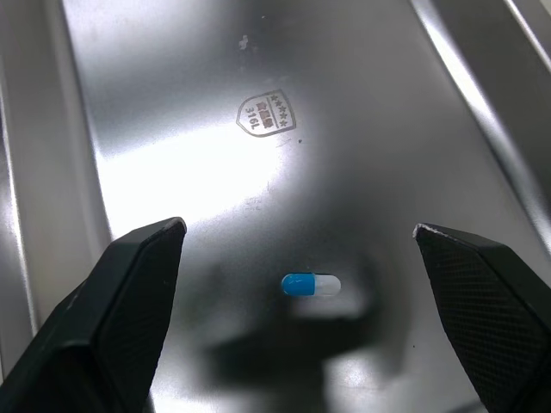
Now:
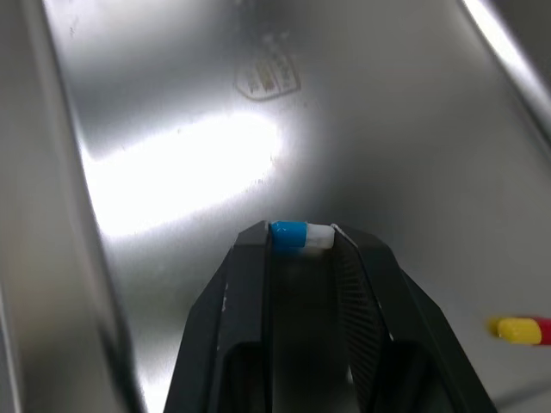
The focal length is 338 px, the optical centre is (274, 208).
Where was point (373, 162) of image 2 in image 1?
[358, 194]
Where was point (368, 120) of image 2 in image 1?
[355, 157]
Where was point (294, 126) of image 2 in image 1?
[290, 160]
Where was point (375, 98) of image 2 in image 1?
[362, 137]
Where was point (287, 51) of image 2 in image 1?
[285, 92]
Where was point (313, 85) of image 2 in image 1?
[308, 124]
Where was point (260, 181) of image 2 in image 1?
[257, 209]
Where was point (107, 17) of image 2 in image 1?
[125, 55]
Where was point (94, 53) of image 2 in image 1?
[112, 87]
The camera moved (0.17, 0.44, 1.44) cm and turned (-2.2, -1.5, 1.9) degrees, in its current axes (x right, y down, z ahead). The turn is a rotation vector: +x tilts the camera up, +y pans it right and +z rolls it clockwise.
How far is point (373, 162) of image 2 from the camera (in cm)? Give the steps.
Match in image 1: (358, 194)
Lens distortion: small
Without the rotation = (358, 194) rotated by (2.2, 1.5, -1.9) degrees = (367, 178)
Shift in y = 178 - 162 = 16 px
Pixels from centre = 178 - 208 = -30 px
Depth = (focal length * move down - pixels from centre * move ahead) / shift = (338 * 0.44 - (-30) * 1.44) / 16 = (148.72 - (-43.2)) / 16 = 191.92 / 16 = 12.0 cm
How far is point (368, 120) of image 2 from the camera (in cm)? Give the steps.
Match in image 1: (355, 157)
Lens distortion: small
Without the rotation = (355, 157) rotated by (2.2, 1.5, -1.9) degrees = (363, 140)
Shift in y = 140 - 120 = 20 px
Pixels from centre = 140 - 208 = -68 px
Depth = (focal length * move down - pixels from centre * move ahead) / shift = (338 * 0.44 - (-68) * 1.44) / 20 = (148.72 - (-97.92)) / 20 = 246.64 / 20 = 12.3 cm
